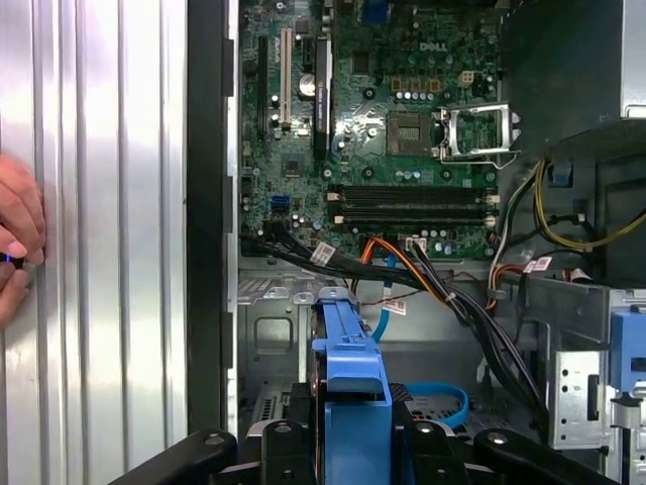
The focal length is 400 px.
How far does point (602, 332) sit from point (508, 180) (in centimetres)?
19.0

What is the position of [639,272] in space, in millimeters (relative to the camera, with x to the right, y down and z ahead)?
(279, 22, 347)

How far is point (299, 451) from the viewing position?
10.0 cm

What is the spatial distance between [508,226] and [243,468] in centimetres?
35.6

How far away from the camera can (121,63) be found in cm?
38.6

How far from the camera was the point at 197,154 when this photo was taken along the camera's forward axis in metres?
0.218

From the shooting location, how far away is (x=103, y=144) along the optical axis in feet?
1.269

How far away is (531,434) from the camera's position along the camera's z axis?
331 mm

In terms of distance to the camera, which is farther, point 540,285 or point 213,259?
point 540,285

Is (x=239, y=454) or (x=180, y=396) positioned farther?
(x=180, y=396)

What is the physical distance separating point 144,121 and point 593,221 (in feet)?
1.498

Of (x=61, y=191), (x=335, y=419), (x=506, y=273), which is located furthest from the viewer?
(x=61, y=191)

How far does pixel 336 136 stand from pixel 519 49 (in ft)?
0.599

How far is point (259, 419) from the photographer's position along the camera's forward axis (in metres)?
0.339

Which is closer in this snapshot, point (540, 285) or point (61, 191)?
point (540, 285)

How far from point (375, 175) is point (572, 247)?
18.5 centimetres

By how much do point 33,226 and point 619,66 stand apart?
474mm

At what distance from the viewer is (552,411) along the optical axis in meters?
0.245

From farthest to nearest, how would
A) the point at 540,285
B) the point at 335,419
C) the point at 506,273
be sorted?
the point at 506,273
the point at 540,285
the point at 335,419

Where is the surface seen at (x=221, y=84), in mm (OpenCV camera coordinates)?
(-54, -89, 219)

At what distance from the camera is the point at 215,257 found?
220 mm

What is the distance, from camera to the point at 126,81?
387mm

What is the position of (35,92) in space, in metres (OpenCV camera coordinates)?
(-0.276, -0.150, 0.384)
